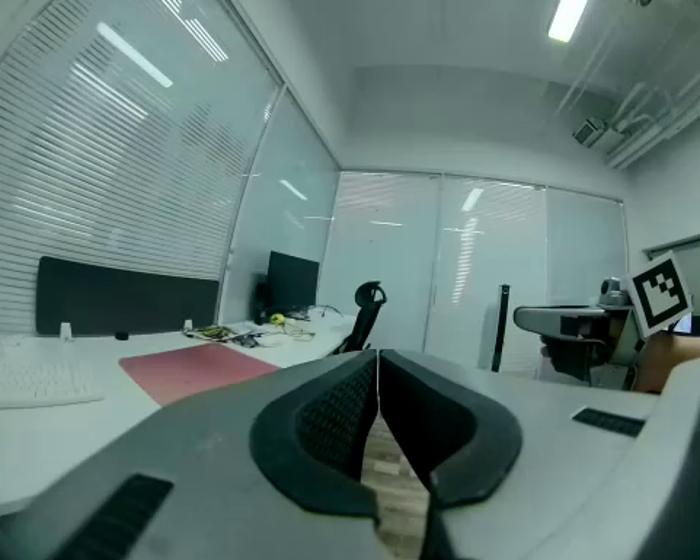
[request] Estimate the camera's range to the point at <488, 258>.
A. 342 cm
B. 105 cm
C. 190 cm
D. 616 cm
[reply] C. 190 cm
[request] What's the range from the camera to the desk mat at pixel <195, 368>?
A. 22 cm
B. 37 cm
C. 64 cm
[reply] C. 64 cm
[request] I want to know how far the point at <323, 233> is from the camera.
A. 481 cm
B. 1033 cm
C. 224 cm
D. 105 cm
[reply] C. 224 cm
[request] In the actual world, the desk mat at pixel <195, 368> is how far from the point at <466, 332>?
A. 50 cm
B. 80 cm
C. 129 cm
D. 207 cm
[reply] D. 207 cm
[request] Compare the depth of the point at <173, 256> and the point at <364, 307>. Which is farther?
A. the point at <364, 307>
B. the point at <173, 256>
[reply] A. the point at <364, 307>
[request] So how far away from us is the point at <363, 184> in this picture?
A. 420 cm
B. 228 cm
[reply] B. 228 cm
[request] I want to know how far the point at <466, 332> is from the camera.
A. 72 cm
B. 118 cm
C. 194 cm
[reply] C. 194 cm
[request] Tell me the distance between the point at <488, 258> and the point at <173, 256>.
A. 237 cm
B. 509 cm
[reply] A. 237 cm
